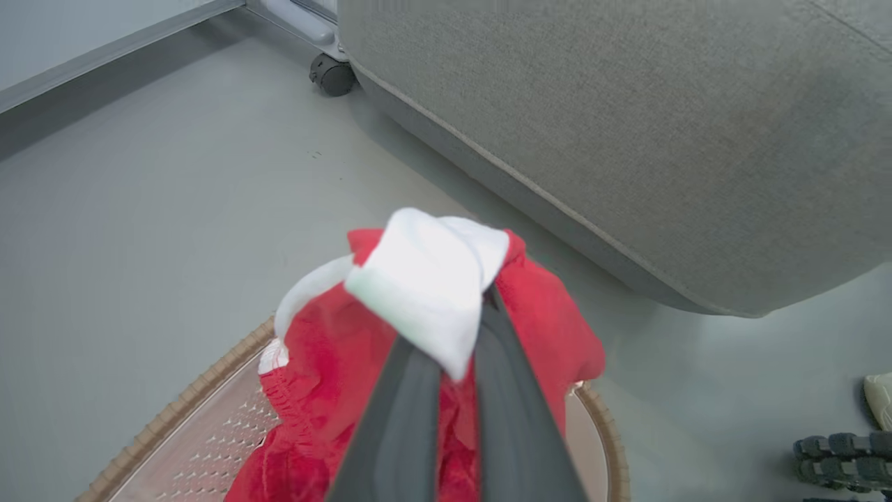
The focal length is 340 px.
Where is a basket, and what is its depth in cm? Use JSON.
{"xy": [184, 457], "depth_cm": 18.8}
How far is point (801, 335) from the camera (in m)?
0.462
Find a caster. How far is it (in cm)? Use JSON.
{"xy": [332, 75], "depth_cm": 49.1}
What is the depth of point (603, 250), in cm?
35.9
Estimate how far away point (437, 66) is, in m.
0.321
